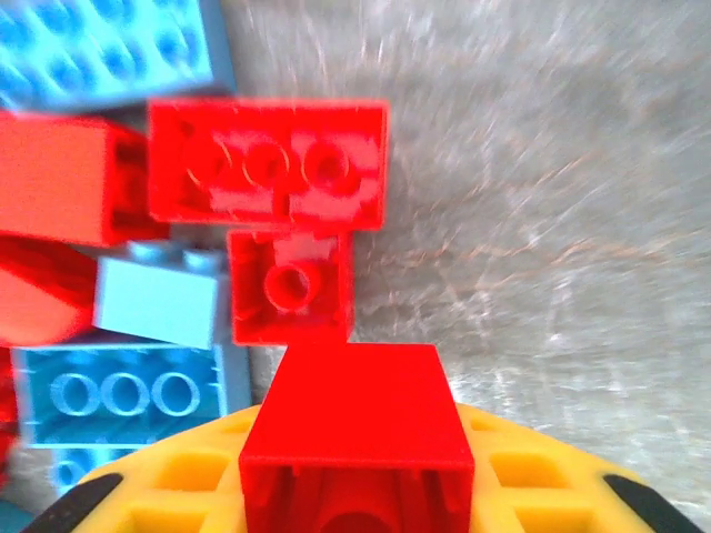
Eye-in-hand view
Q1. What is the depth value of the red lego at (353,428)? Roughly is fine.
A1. Roughly 6 cm.

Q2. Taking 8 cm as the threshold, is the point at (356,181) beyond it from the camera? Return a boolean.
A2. true

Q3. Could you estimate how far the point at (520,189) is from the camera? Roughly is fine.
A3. It's 13 cm away.

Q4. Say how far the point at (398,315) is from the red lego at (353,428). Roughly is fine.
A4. Looks like 8 cm.

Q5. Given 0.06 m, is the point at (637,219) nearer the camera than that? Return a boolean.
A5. false

